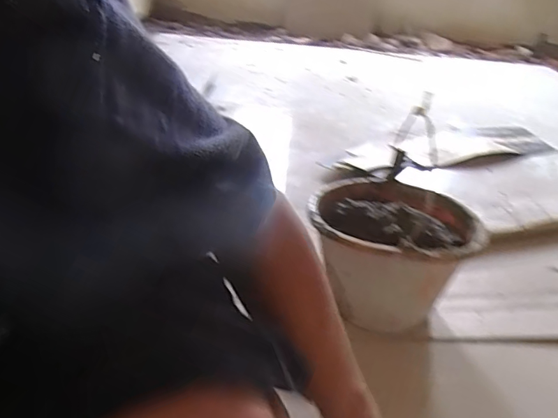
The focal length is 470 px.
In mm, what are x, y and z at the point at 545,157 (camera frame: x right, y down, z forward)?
(891, -172, 1543)

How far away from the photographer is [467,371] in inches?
29.87

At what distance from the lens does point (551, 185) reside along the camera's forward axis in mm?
1280

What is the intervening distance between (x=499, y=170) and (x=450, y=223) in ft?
2.344

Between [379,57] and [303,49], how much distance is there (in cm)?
45.3

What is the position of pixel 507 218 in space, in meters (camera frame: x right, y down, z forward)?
(0.548, 0.022, 1.111)

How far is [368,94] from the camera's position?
2.015 metres

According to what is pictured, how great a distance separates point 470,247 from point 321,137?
932mm

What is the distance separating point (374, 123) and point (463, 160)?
1.157ft

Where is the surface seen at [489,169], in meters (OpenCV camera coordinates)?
(0.650, -0.121, 1.431)

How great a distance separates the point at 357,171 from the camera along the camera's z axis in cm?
126.7

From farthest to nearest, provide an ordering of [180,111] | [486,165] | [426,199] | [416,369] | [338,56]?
[338,56] > [486,165] > [426,199] > [416,369] > [180,111]

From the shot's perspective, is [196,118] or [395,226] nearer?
[196,118]

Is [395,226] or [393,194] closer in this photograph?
[395,226]

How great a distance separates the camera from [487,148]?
4.947ft

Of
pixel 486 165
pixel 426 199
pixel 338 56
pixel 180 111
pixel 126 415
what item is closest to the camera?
pixel 126 415

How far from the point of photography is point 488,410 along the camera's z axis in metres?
0.708

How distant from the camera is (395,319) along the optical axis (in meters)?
0.780

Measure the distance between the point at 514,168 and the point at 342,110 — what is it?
66.3 cm

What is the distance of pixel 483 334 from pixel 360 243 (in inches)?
12.32

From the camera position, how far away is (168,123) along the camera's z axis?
0.249 meters

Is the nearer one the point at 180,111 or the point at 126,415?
the point at 126,415

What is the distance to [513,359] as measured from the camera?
781 millimetres
